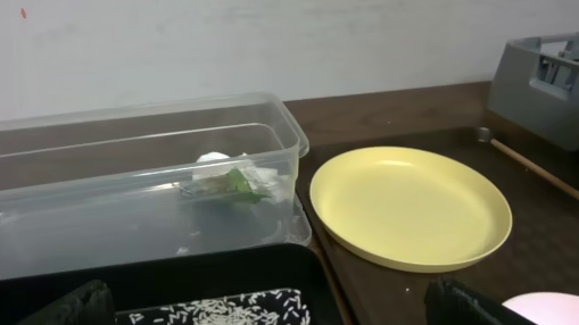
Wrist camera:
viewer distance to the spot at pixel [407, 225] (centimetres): 35.3
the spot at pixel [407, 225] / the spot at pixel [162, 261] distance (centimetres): 22.3
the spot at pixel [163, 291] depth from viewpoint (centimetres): 26.9
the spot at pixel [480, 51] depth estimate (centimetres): 65.8
